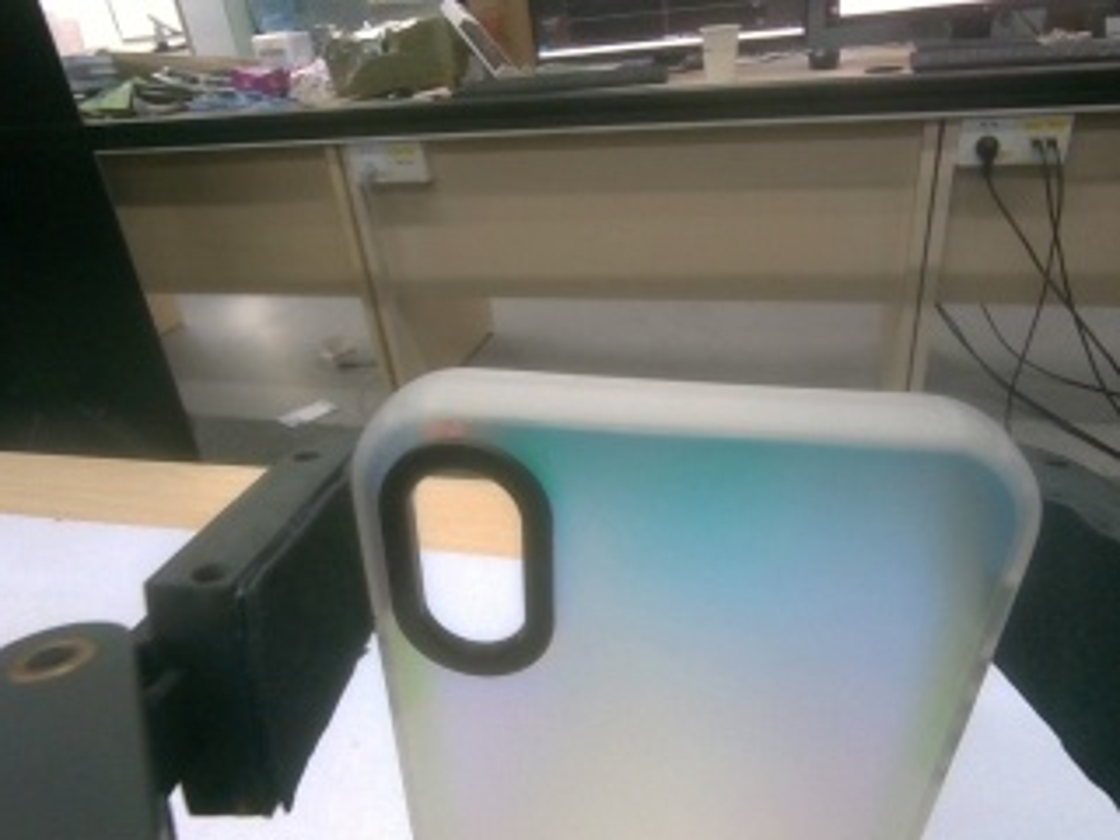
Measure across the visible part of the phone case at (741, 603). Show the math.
True size ≈ 6.6 cm
Edge pixels: (372, 603), (1009, 603)
Size in pixels = 1009 − 372 = 637 px
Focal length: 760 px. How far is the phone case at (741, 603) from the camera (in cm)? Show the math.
Depth = focal length × true size ÷ size in pixels = 760 × 6.6 ÷ 637 = 7.9 cm
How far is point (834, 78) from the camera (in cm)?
131.2
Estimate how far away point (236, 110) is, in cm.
154.0
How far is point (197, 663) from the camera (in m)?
0.07
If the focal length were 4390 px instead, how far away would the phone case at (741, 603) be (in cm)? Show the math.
Depth = focal length × true size ÷ size in pixels = 4390 × 6.6 ÷ 637 = 45.5 cm
